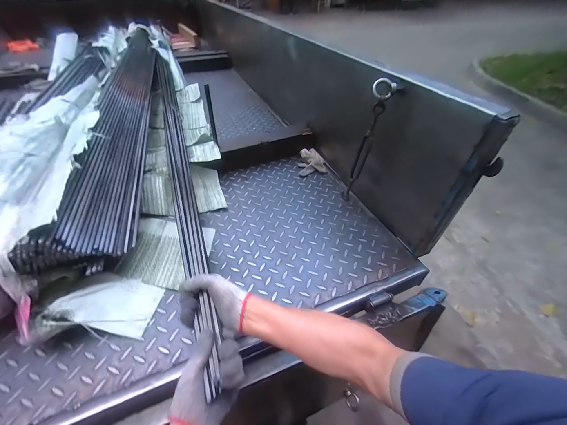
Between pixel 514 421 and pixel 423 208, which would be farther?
pixel 423 208

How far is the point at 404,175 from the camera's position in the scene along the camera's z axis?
628mm

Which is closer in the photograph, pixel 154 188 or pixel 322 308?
pixel 322 308

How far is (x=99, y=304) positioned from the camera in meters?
0.53

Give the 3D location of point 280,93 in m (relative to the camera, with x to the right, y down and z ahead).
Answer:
(-0.017, -0.578, 1.204)

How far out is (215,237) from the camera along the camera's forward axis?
0.71m

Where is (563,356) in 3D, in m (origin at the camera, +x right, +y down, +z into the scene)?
(2.093, 1.075, 1.851)

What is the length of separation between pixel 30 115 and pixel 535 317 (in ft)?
10.54

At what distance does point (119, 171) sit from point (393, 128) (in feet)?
2.55

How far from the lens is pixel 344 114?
0.84 m

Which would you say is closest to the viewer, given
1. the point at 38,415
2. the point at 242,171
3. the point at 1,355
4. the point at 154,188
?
the point at 38,415

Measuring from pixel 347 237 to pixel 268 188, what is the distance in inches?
12.93

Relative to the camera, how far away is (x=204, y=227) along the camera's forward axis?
2.412 feet

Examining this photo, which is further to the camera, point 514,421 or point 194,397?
point 194,397

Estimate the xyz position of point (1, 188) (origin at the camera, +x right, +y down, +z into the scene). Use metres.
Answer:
(-0.642, -0.054, 0.564)

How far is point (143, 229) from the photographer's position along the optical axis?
0.73m

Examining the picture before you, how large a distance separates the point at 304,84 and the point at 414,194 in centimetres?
64.4

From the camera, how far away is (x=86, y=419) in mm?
428

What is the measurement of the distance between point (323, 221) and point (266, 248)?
0.648 ft

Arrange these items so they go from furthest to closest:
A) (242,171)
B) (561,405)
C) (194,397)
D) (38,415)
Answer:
(242,171)
(38,415)
(194,397)
(561,405)

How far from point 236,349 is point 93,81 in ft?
4.50

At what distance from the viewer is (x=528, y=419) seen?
18.4cm

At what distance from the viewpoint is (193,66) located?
1.95m
